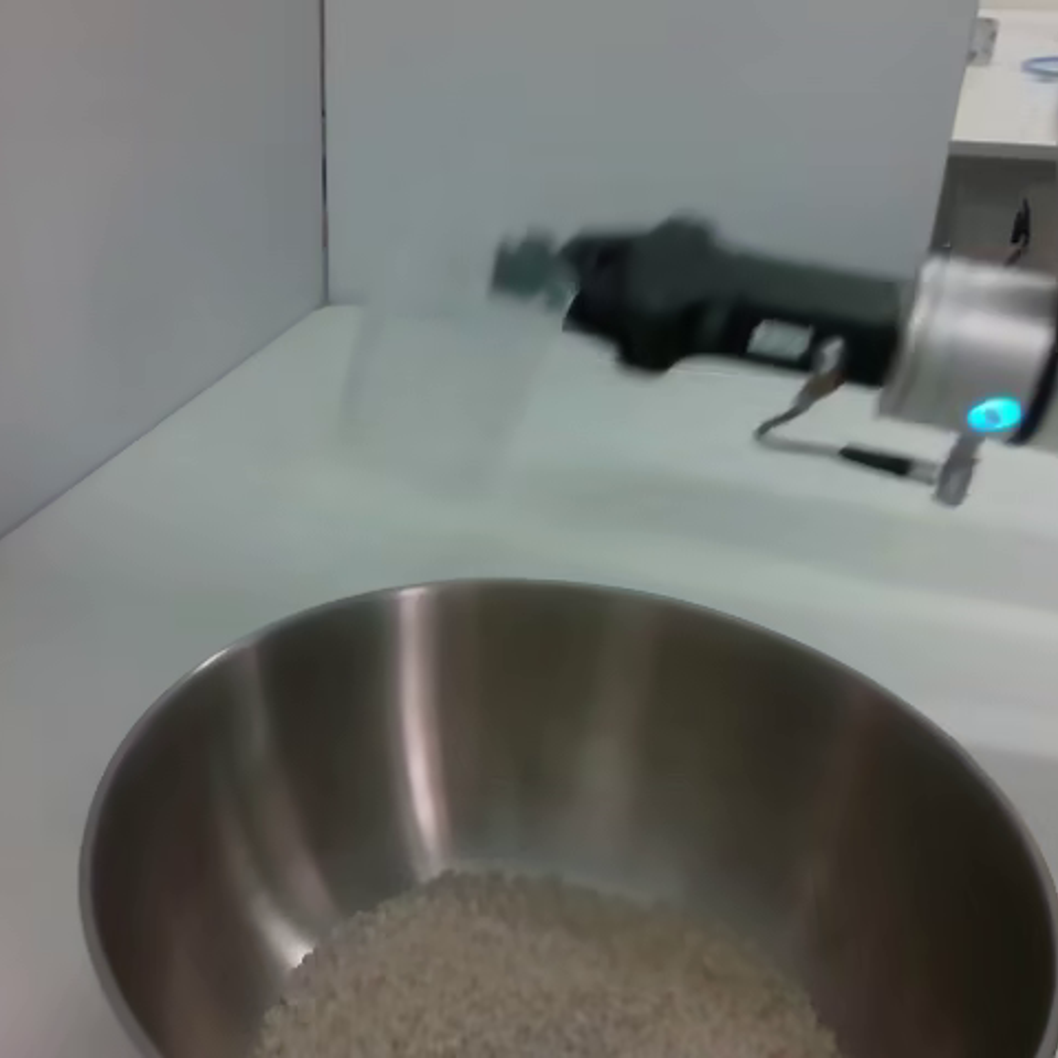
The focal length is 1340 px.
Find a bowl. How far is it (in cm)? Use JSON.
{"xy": [408, 706], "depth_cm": 41.5}
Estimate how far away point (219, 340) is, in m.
0.783
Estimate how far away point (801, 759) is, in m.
0.380
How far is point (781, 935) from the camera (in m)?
0.380
